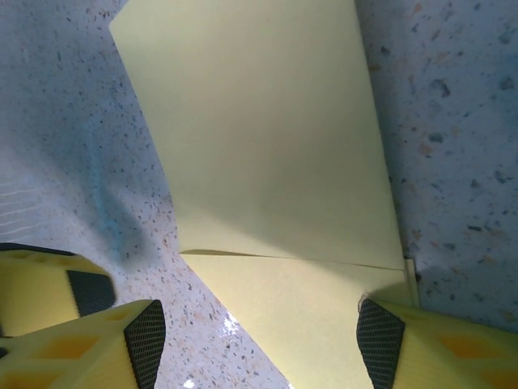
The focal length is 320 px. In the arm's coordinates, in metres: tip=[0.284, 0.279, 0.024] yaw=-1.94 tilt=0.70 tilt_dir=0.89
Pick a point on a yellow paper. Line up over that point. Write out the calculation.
Yellow paper: at (254, 95)
Going straight down, the gripper lands at: (298, 289)
Offset right in the picture ≈ -0.016 m
Offset up in the picture ≈ 0.063 m
Picture right, in the arm's axes = (cos(yaw), sin(yaw)) = (cos(-1.94), sin(-1.94)) = (-0.361, -0.933)
Picture up, in the arm's axes = (-sin(yaw), cos(yaw)) = (0.933, -0.361)
Move = offset right · picture right + offset up · picture up = -0.016 · (-0.361, -0.933) + 0.063 · (0.933, -0.361) = (0.065, -0.008) m
Target = tip + move = (0.284, 0.279) + (0.065, -0.008) = (0.349, 0.271) m
Distance to move = √(0.065² + (-0.008)²) = 0.065 m
Lined up already (within 0.02 m)? 0.065 ≥ 0.02, so no
